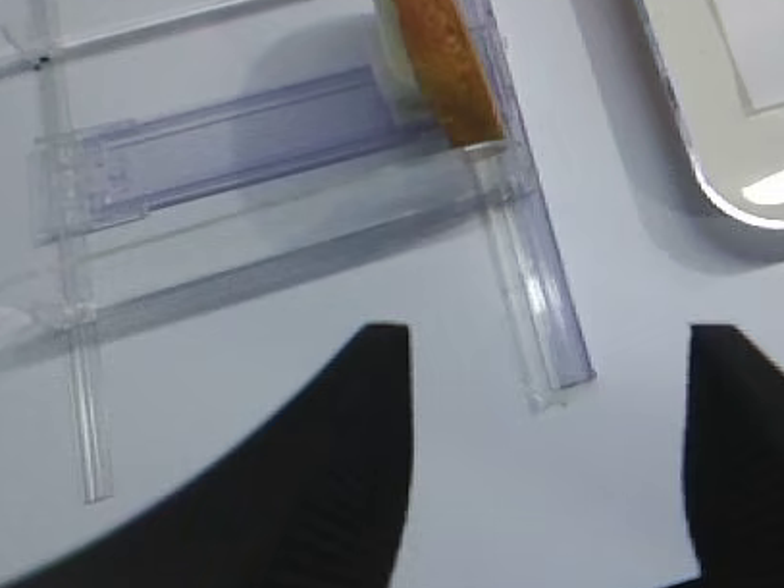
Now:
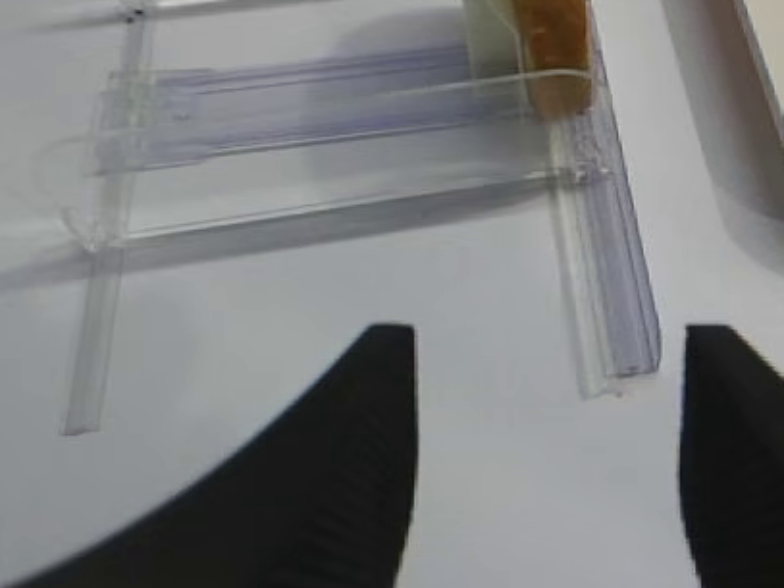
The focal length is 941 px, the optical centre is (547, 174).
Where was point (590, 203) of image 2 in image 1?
[519, 219]
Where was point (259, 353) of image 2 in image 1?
[240, 408]
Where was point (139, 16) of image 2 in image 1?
[45, 62]
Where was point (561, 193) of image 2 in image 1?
[492, 212]
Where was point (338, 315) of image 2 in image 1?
[304, 362]
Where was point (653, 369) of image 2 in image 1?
[591, 377]
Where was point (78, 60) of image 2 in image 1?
out of view
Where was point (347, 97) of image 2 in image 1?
[273, 131]
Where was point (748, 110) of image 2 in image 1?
[657, 103]
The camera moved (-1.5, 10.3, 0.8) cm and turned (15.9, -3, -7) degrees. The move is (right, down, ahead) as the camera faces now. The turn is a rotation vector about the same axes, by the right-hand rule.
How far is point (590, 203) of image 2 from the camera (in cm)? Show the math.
In image 1: (519, 219)
Lens distortion: small
With the camera's turn undone = (519, 219) rotated by (-15.9, 3, 7) degrees = (546, 490)
Disparity in y = 490 − 203 = 287 px
Pixels from centre = 490 − 174 = 316 px
Depth = (focal length × move down − pixels from centre × move ahead) ÷ disparity = (941 × 10.3 − 316 × 0.8) ÷ 287 = (9692.3 − 252.8) ÷ 287 = 9439.5 ÷ 287 = 32.9 cm
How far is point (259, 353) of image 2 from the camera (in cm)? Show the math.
In image 1: (240, 408)
Lens distortion: small
With the camera's turn undone = (240, 408) rotated by (-15.9, 3, 7) degrees = (218, 664)
Disparity in y = 664 − 353 = 311 px
Pixels from centre = 664 − 174 = 490 px
Depth = (focal length × move down − pixels from centre × move ahead) ÷ disparity = (941 × 10.3 − 490 × 0.8) ÷ 311 = (9692.3 − 392) ÷ 311 = 9300.3 ÷ 311 = 29.9 cm
